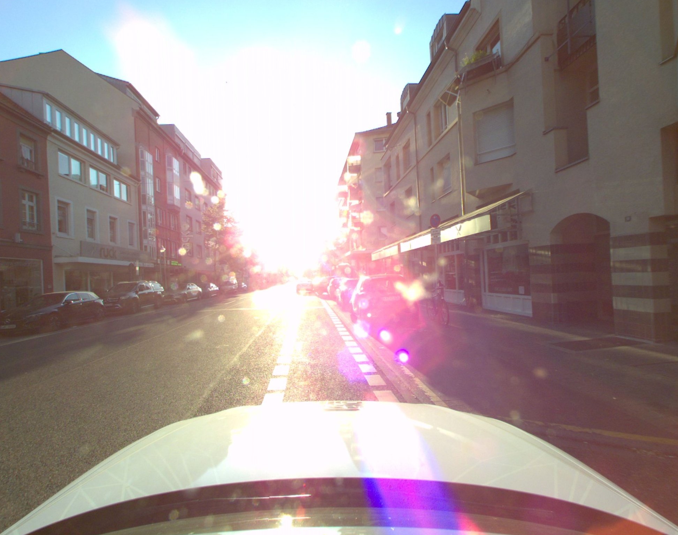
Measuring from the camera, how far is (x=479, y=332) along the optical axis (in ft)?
27.6

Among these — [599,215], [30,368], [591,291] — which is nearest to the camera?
[30,368]

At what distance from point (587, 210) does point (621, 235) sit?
984 millimetres

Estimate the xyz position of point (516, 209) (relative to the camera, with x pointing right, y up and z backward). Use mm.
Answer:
(5137, 1664, -9981)

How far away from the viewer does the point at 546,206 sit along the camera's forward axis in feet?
29.4

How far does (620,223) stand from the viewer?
695 cm

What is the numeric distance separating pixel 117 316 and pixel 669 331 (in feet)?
69.6

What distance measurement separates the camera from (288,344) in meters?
7.75

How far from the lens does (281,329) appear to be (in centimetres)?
1001

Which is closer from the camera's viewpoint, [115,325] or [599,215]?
[599,215]

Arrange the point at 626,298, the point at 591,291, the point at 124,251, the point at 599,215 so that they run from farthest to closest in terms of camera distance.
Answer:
the point at 124,251
the point at 591,291
the point at 599,215
the point at 626,298

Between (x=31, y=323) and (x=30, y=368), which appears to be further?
(x=31, y=323)

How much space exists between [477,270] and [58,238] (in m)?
21.5

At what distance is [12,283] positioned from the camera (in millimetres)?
15920

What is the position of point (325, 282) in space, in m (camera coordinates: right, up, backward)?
(-1.26, -1.35, -29.52)

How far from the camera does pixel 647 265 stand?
6450mm

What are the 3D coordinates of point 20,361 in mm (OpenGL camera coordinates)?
(-6768, -1956, -6934)

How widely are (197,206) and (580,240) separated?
129ft

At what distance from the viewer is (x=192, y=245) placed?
132 feet

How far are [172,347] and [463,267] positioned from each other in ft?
34.4

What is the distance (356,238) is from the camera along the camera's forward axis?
42721mm

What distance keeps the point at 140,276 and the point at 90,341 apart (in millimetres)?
20157

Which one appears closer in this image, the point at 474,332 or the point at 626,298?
the point at 626,298
